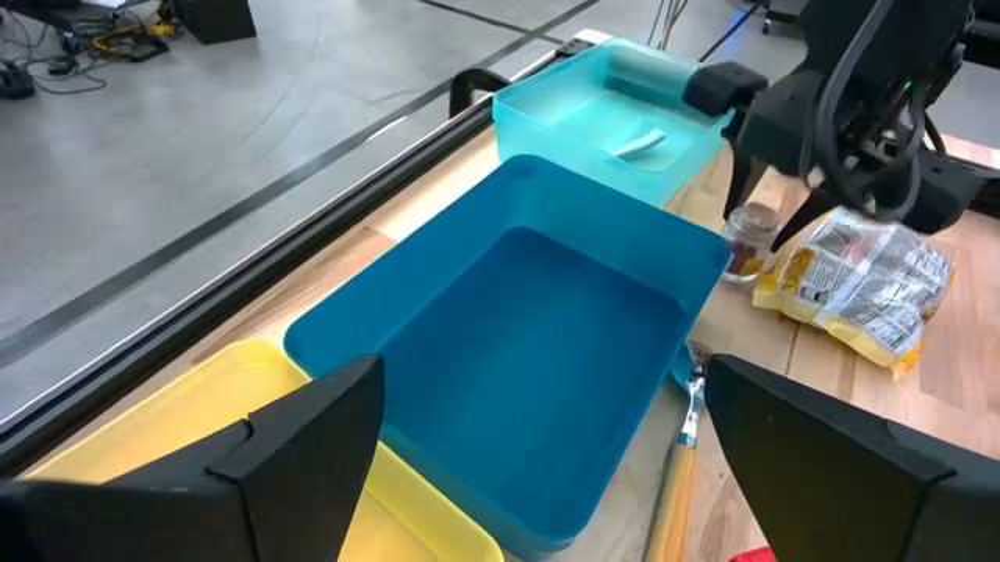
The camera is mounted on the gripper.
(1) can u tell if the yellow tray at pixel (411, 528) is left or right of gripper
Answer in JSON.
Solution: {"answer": "left"}
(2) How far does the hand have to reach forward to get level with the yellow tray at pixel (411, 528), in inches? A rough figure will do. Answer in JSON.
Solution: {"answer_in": 4}
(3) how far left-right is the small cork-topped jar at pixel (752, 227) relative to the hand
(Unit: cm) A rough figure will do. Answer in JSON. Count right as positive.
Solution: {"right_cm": 18}
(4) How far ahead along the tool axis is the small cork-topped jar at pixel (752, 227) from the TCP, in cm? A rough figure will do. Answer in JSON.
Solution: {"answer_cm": 28}
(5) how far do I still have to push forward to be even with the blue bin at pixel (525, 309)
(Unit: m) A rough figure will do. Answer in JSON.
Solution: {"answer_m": 0.26}
